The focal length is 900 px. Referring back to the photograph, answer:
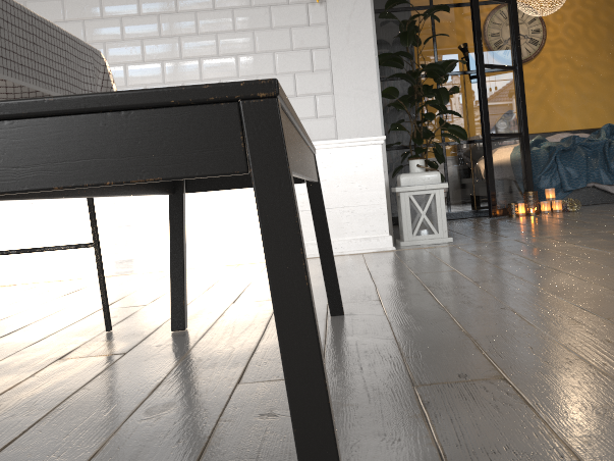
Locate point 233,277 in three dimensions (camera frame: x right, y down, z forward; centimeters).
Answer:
(-31, 20, 393)

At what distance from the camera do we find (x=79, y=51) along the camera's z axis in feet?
7.63

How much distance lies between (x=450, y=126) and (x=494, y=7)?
1091mm

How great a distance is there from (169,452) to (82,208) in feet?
11.8

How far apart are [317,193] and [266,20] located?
2456mm

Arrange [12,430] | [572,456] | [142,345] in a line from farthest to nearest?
[142,345] > [12,430] > [572,456]

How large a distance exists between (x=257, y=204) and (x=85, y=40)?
4065 mm

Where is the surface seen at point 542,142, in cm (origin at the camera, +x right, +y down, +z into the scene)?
(221, -82, 828)

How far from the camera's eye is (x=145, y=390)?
1.74m

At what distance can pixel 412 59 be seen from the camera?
6843 millimetres

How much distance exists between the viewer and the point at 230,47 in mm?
4643

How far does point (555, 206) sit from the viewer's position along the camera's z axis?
7027 millimetres

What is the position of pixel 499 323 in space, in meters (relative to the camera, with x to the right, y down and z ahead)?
(0.45, 0.22, 2.08)

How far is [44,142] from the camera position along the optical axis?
2.93ft

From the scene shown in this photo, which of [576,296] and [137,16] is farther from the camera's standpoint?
[137,16]

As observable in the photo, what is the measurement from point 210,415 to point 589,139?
7.39 metres

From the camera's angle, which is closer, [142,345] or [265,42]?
[142,345]

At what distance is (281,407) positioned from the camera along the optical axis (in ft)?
4.88

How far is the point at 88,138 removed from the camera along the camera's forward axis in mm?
890

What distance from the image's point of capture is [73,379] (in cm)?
192

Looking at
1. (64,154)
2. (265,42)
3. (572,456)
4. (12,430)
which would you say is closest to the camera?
(64,154)

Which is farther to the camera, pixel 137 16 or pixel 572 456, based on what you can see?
pixel 137 16

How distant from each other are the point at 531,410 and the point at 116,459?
587 millimetres
